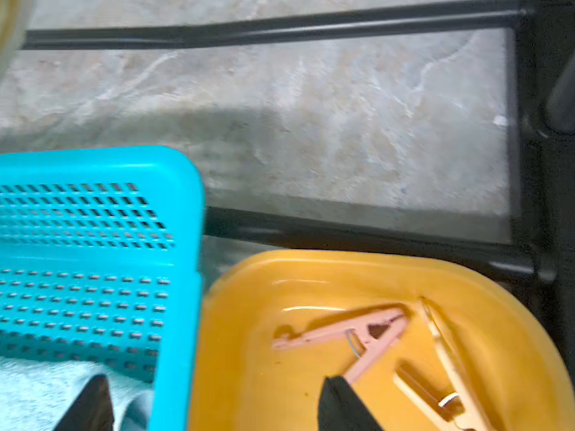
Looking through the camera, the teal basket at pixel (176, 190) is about twenty-two centimetres away.
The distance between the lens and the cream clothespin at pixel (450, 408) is twenty-six centimetres.
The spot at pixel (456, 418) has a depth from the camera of twenty-five centimetres.
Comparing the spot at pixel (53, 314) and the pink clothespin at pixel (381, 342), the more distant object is the spot at pixel (53, 314).
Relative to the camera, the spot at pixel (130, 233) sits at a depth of twenty-eight centimetres.
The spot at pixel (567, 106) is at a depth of twenty-five centimetres.
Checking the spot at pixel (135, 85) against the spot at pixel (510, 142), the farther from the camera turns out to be the spot at pixel (135, 85).
